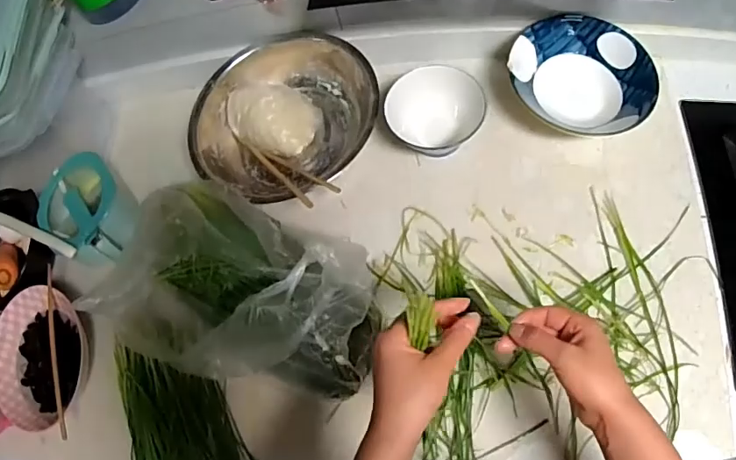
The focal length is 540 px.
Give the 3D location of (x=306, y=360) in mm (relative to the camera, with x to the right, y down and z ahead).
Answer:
(-67, 135, 552)

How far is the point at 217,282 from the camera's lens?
2.084 ft

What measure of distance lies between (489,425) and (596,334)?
0.227 meters

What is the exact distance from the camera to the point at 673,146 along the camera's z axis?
674 millimetres

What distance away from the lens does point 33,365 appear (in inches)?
26.71

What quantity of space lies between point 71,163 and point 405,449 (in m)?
0.656

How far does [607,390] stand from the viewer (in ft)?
1.260

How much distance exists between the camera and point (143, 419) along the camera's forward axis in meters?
0.597

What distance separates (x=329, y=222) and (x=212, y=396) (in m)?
0.272

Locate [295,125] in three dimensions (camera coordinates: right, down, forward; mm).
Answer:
(-101, -142, 728)

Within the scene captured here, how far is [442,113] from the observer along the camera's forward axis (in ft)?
2.307

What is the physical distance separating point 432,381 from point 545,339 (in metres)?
0.099

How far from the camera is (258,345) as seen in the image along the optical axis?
52.0 cm

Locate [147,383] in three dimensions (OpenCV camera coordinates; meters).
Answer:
(-0.283, 0.186, 0.623)

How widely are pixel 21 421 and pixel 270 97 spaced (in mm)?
583

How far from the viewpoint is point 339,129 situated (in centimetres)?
75.7

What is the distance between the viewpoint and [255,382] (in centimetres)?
65.0
